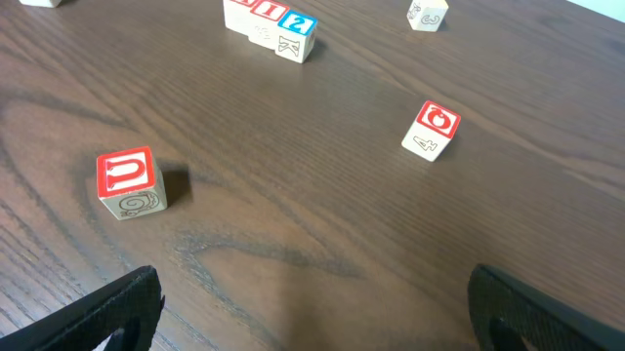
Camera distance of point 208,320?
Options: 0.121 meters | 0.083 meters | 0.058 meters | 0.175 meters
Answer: 0.175 meters
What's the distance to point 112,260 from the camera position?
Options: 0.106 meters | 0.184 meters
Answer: 0.184 meters
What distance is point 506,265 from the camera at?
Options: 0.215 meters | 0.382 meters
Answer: 0.215 meters
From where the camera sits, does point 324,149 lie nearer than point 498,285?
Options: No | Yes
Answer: No
